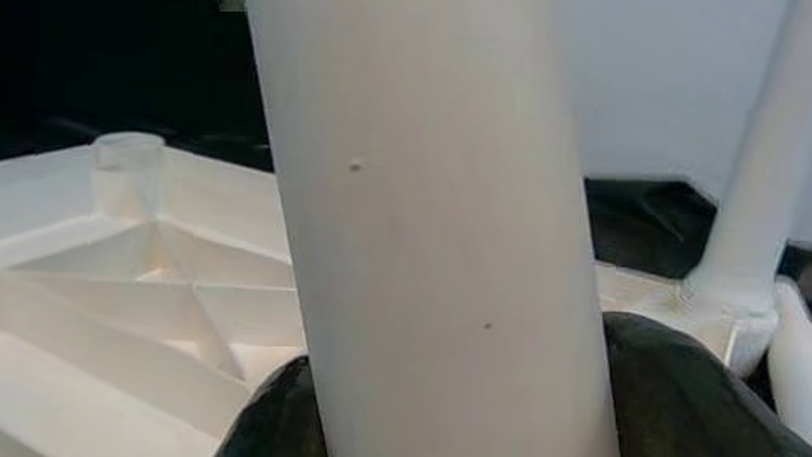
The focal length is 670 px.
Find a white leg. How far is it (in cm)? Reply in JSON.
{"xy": [421, 121], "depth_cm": 6.4}
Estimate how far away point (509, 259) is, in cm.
6.6
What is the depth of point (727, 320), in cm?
28.4
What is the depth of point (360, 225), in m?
0.067
